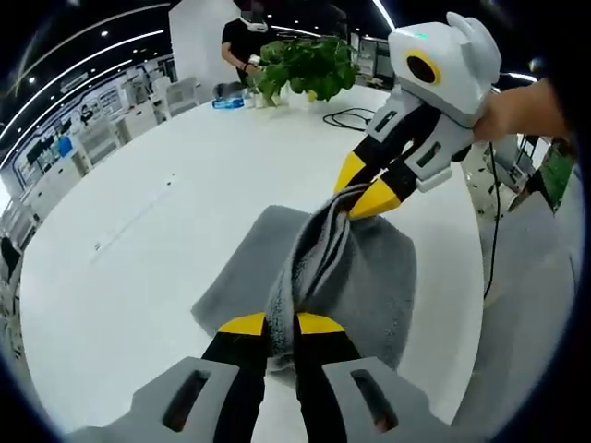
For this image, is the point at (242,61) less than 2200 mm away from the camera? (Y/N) Y
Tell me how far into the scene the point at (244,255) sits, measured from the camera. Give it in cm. About 21.9 cm from the camera.
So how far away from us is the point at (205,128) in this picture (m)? Estimated at 0.543 m.
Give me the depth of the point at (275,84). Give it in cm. It's roughly 50.6 cm from the lens.
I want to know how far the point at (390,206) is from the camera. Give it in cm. Close to 13.9 cm.
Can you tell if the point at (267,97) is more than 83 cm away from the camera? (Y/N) N
